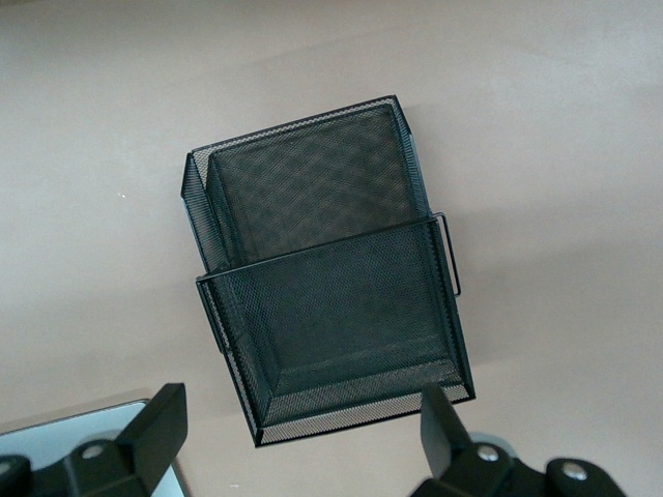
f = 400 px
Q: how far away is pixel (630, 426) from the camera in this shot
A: 58.6 cm
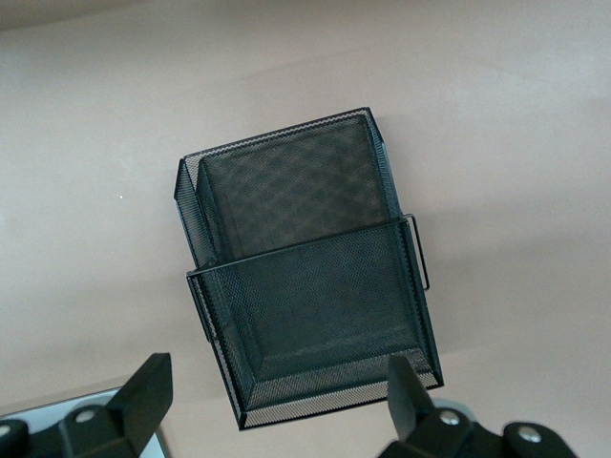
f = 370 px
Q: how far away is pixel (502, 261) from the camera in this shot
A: 54.4 cm
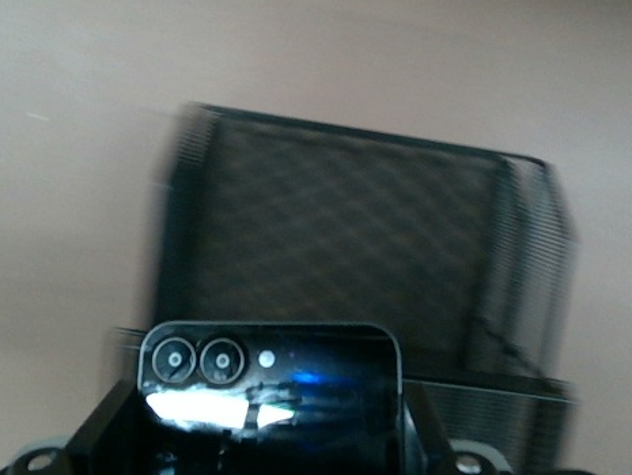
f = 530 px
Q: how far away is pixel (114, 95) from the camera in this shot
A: 40.4 cm
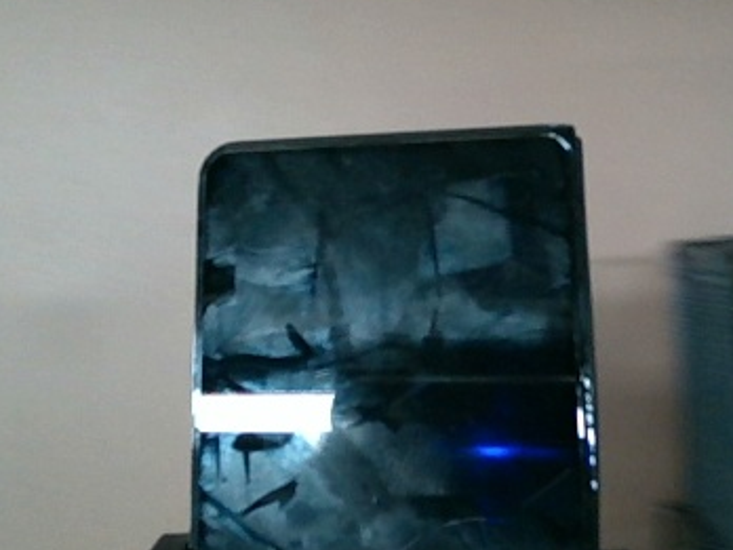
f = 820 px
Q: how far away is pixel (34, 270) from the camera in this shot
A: 44.3 cm
